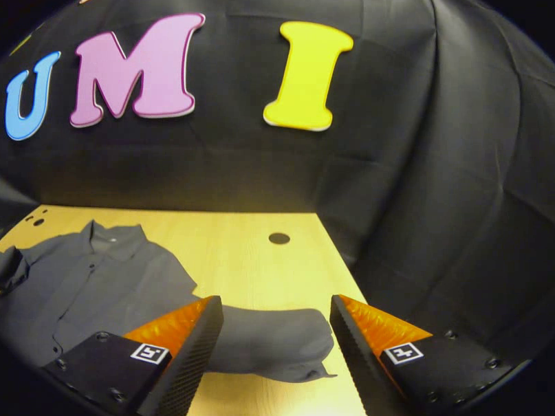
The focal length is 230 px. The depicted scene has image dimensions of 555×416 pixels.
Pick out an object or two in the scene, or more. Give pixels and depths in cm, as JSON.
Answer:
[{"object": "grey shirt", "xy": [93, 289], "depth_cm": 27.7}, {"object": "wooden table", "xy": [245, 247], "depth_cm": 49.9}]

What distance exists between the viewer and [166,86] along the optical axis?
0.363 meters

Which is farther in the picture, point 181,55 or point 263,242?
point 263,242

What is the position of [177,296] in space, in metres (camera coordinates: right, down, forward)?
(-0.179, 0.181, 0.343)

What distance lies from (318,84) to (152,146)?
421 mm

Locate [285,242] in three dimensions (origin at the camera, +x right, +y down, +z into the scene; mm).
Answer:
(18, 94, 529)

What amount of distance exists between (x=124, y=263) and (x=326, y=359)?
438 mm

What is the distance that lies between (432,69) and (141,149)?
80.6cm

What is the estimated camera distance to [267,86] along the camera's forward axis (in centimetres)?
40.7

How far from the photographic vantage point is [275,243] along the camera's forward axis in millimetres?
523

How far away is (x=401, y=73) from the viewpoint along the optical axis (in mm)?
392

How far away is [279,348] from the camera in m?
0.261

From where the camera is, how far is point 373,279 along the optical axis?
594 millimetres

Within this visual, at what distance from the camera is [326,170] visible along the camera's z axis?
1.895ft

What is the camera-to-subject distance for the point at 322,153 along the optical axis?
1.772 ft

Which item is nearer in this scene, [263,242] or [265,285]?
[265,285]

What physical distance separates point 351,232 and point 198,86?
62.3 centimetres
